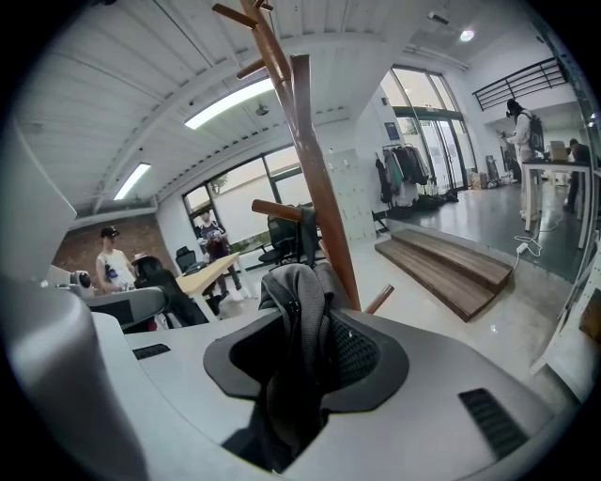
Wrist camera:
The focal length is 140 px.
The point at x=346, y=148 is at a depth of 2780 millimeters.
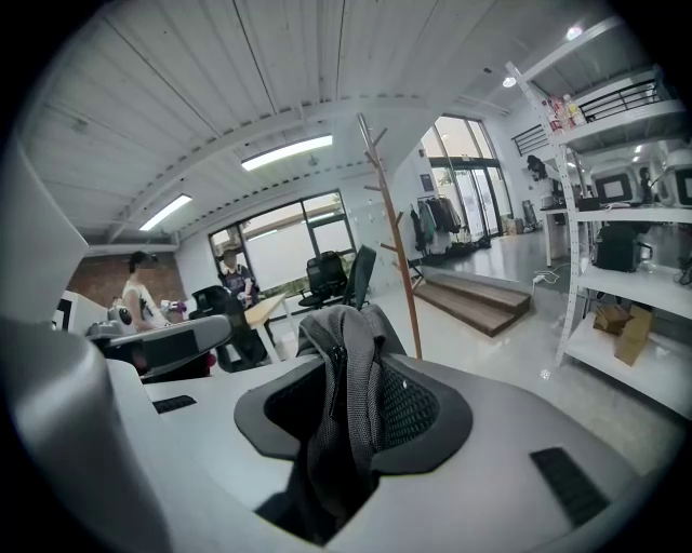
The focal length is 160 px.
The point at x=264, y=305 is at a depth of 1881 millimeters.
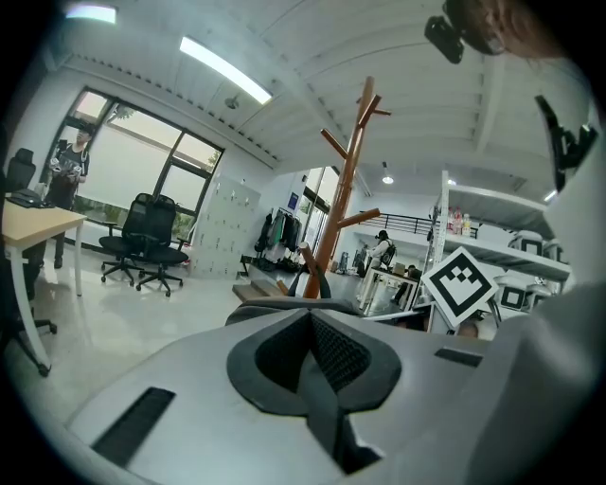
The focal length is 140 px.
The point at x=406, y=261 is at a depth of 5442 millimeters.
